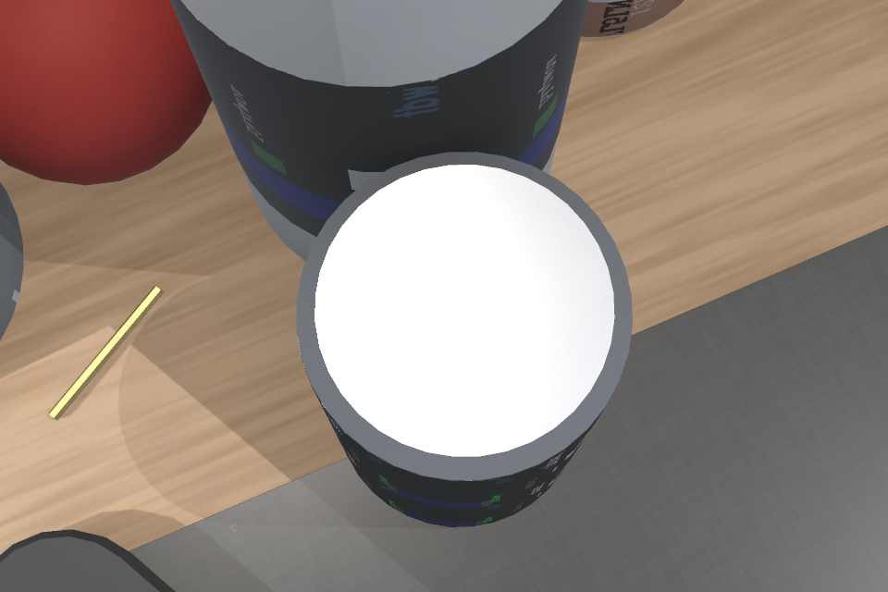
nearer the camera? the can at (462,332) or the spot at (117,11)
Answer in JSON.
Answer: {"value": "can at (462,332)"}
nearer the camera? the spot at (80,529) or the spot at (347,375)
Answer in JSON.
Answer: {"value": "spot at (347,375)"}
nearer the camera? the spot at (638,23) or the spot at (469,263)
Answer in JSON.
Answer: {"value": "spot at (469,263)"}
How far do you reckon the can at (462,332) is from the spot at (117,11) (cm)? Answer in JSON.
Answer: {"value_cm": 13.6}
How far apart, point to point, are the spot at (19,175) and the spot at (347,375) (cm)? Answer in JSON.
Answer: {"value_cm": 17.7}
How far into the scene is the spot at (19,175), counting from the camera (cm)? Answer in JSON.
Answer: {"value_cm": 42.3}
